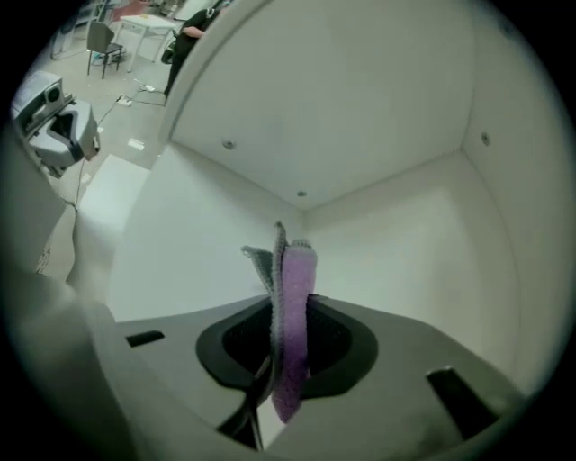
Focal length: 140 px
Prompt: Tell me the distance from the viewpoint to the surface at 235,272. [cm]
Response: Approx. 13 cm

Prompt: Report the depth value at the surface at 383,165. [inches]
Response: Approx. 6 in

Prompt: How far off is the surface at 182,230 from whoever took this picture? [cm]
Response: Approx. 10 cm

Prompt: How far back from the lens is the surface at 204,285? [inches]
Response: Approx. 4 in

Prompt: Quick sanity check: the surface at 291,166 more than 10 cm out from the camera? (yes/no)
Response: Yes

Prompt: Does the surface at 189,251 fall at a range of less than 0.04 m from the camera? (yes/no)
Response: No

